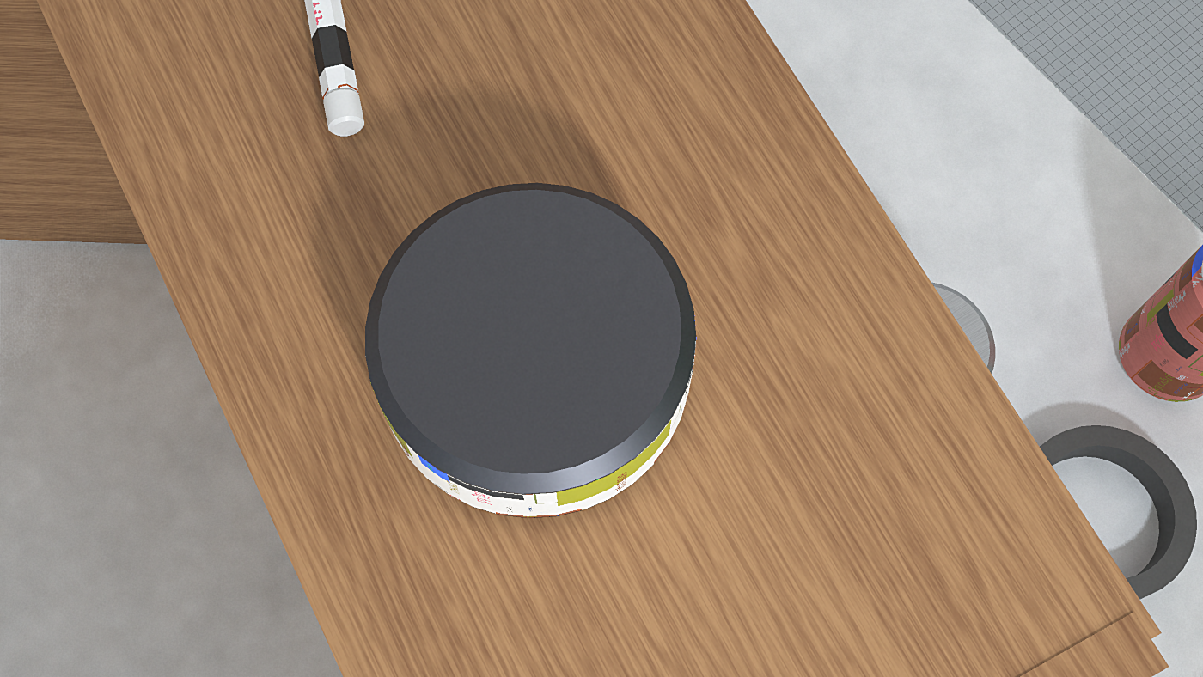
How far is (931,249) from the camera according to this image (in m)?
0.862

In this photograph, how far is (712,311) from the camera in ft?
1.290

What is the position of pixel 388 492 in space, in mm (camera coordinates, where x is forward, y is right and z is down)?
(375, -57, 41)

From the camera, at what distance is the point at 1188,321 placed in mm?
742

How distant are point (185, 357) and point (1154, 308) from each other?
563mm

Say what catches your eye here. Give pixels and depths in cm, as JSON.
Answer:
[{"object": "can", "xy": [531, 349], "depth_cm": 35.2}]

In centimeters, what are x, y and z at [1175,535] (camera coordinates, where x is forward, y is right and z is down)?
(77.6, 31.9, 11.0)

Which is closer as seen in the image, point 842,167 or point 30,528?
point 842,167

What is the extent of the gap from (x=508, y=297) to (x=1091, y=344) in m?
0.580

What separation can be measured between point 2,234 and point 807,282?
2.054 feet

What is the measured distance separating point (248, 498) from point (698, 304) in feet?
1.593

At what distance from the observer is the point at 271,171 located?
1.340 ft

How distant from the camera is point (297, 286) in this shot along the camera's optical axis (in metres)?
0.396

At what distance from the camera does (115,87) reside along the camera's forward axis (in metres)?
0.418

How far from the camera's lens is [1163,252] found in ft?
2.826

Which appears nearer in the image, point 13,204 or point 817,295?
point 817,295

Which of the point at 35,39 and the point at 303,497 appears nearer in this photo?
the point at 303,497

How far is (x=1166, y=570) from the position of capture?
0.769 metres
